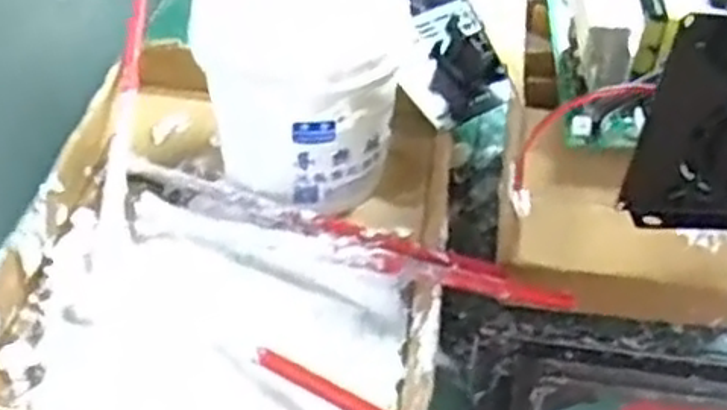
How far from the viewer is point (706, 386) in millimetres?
536

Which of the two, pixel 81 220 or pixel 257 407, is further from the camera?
pixel 81 220

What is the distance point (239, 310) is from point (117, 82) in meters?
0.198

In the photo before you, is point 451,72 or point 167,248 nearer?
point 167,248

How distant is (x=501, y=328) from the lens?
52.8 centimetres

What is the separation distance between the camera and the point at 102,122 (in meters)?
0.616

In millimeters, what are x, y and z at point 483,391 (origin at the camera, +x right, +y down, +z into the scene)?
(75, 117, 574)

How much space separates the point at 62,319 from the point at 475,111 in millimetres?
294

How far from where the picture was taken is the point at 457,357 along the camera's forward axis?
51.5 centimetres

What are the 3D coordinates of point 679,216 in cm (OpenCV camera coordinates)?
(13.2, 0.5, 37.7)

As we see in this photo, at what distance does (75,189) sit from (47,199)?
0.116 feet

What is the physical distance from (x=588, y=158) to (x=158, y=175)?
11.42 inches

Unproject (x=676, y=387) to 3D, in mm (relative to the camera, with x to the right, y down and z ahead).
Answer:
(187, 109, 537)

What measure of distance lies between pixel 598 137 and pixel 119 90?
1.123 ft

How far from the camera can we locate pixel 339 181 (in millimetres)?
573

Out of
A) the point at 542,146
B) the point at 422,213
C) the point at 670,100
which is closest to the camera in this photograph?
the point at 670,100

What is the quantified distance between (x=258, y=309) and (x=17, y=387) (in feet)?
0.427

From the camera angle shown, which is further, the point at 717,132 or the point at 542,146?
the point at 542,146

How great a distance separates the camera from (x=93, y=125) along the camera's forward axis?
60.9cm

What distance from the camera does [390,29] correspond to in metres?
0.554

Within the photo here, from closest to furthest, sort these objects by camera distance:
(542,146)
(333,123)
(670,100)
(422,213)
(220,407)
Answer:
1. (670,100)
2. (542,146)
3. (220,407)
4. (333,123)
5. (422,213)

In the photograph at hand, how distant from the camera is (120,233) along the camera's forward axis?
57.0 centimetres

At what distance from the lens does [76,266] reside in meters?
0.552
